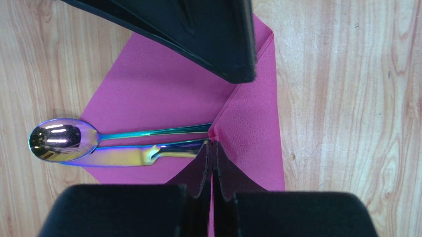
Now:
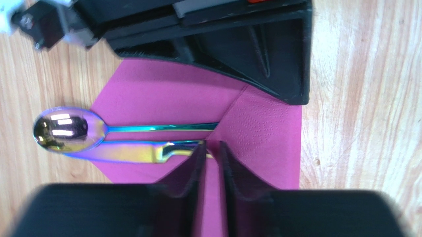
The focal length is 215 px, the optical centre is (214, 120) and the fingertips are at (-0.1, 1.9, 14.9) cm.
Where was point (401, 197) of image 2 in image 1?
[370, 185]
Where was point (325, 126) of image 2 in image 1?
[297, 123]
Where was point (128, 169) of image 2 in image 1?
[118, 172]
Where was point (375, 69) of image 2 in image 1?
[338, 69]
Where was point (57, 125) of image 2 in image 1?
[51, 134]
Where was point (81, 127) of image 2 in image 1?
[75, 136]
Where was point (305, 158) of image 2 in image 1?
[282, 154]
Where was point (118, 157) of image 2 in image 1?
[109, 162]
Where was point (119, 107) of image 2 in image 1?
[108, 114]
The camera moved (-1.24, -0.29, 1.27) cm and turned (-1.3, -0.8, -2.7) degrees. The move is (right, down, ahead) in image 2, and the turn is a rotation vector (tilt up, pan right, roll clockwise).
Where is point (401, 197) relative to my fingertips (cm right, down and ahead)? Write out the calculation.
Match in image 1: (370, 185)
Lens distortion: small
Corrected for the turn = (370, 185) rotated by (1.3, 0.8, 2.7) degrees = (370, 188)
Disparity in x = 370 - 401 = -31 px
Pixels from centre = 370 - 214 = 156 px
Depth = (focal length * move right - pixels from centre * move ahead) / disparity = (215 * (-1.24) - 156 * 1.27) / (-31) = (-266.6 - 198.12) / (-31) = -464.72 / (-31) = 15.0 cm
Right of the camera ~ 13.3 cm
Down from the camera ~ 5.4 cm
From the fingertips = (right, down, depth) - fingertips = (13.3, 5.4, 15.0) - (-0.1, 1.9, 14.9) = (13.4, 3.5, 0.1) cm
Is that point where the fingertips would close? no
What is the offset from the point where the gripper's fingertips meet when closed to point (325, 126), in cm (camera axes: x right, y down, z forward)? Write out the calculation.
Match in image 1: (297, 123)
Lens distortion: small
Corrected for the turn = (297, 123) rotated by (1.3, 0.8, 2.7) degrees = (300, 122)
Disparity in x = 300 - 325 = -25 px
Pixels from centre = 300 - 214 = 86 px
Depth = (focal length * move right - pixels from centre * move ahead) / disparity = (215 * (-1.24) - 86 * 1.27) / (-25) = (-266.6 - 109.22) / (-25) = -375.82 / (-25) = 15.0 cm
Right of the camera ~ 7.9 cm
Down from the camera ~ 0.4 cm
From the fingertips = (right, down, depth) - fingertips = (7.9, 0.4, 15.0) - (-0.1, 1.9, 14.9) = (8.0, -1.5, 0.1) cm
Is that point where the fingertips would close? no
